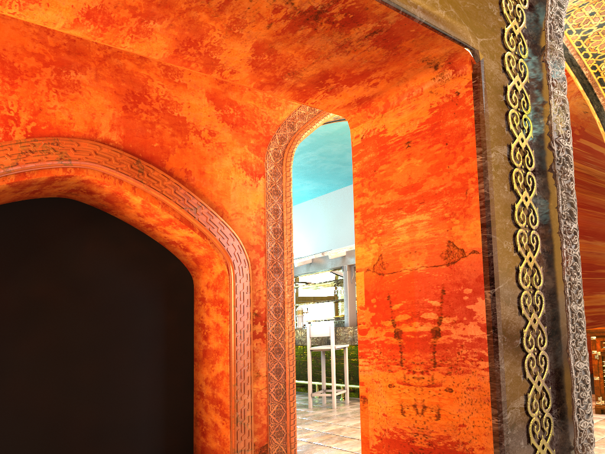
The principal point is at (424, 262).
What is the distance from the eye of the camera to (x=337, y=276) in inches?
459

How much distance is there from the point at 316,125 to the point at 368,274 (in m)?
3.09

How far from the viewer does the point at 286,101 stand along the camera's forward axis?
18.2 feet

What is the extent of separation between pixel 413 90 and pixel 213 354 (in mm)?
3429

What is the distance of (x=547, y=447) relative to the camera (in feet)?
8.99

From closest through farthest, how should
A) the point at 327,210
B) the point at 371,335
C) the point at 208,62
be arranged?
the point at 208,62
the point at 371,335
the point at 327,210

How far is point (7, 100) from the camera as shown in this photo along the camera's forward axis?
379 cm

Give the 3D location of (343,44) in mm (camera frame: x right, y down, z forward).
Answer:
(-423, -1102, 2533)

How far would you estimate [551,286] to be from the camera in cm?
297

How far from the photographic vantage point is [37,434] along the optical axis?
4340mm

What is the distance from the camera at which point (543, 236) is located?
297cm

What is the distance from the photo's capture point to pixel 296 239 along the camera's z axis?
1309 cm

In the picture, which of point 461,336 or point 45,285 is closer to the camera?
point 461,336

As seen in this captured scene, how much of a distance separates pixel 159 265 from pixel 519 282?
13.4ft

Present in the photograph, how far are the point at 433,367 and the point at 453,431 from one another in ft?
1.17

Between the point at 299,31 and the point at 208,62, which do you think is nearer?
the point at 299,31

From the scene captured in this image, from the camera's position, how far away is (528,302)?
278cm

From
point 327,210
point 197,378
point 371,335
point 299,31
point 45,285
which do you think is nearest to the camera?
point 299,31

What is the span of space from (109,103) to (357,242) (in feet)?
8.95

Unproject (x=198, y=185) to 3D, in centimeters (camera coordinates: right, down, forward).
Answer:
(-214, -73, 476)

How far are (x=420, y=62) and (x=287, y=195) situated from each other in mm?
2982

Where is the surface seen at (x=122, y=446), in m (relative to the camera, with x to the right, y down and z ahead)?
(-2.84, 1.74, 4.78)
